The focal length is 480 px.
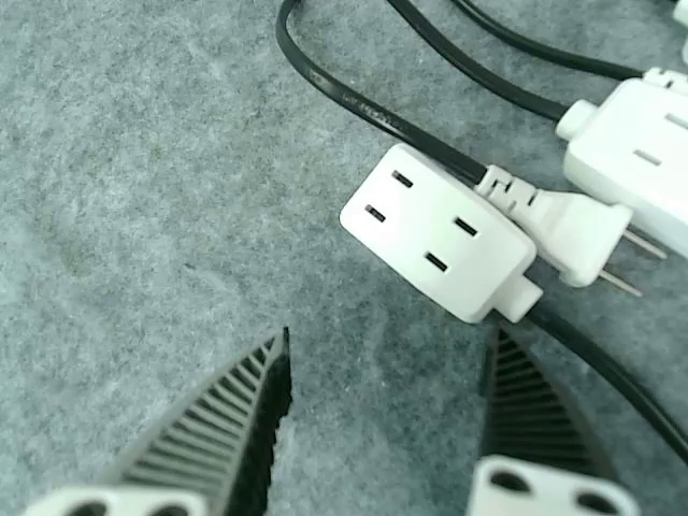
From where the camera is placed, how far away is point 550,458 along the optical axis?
0.270 feet

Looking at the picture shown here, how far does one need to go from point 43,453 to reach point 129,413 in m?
0.036

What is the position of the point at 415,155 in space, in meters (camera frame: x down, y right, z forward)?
(-0.029, 0.021, 0.136)

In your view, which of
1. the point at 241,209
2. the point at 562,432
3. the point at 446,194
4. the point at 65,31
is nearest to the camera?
the point at 562,432

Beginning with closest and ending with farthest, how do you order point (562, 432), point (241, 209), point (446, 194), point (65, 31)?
point (562, 432) < point (446, 194) < point (241, 209) < point (65, 31)

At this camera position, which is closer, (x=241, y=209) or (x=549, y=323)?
(x=549, y=323)

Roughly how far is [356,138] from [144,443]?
4.56 inches

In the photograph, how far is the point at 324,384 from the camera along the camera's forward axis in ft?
0.494

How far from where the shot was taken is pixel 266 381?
0.338 ft

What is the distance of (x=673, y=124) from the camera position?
0.406 feet

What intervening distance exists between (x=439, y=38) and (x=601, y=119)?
64 millimetres

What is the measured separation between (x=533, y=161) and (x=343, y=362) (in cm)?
8.5

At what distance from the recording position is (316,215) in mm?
163

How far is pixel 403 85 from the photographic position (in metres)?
0.166

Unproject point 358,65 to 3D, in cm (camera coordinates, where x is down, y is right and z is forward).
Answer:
(-6.8, 0.6, 17.2)

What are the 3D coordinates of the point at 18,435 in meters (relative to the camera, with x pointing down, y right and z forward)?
(0.063, -0.116, 0.173)

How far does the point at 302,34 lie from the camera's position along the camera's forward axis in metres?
0.180

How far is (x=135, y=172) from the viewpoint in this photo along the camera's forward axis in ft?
0.607

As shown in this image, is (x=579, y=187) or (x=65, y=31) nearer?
(x=579, y=187)

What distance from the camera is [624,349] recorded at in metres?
0.133

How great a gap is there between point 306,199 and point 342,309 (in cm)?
4.0

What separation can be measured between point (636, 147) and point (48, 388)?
202 mm

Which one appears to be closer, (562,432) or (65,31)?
(562,432)
